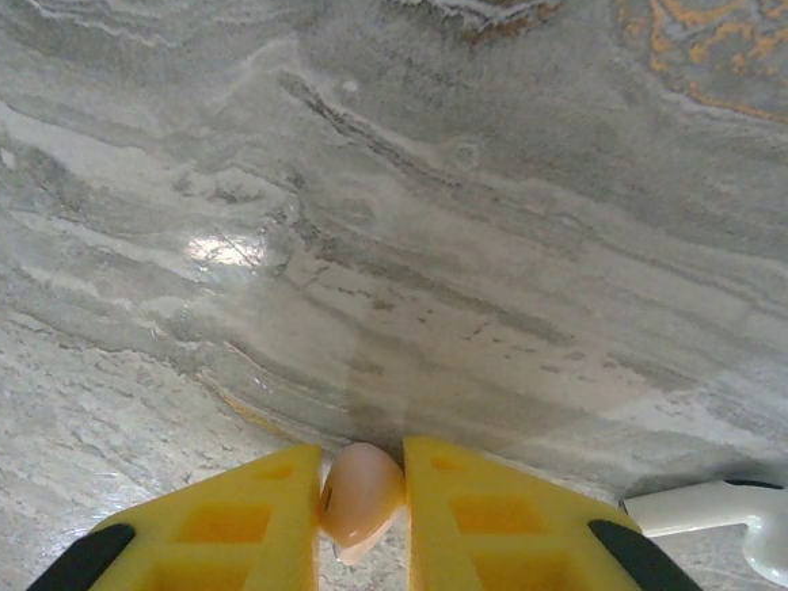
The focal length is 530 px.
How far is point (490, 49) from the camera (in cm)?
6.2
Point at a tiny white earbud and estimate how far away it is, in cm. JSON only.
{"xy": [364, 485], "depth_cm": 8.5}
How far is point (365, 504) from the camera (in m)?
0.084
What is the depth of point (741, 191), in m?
0.066
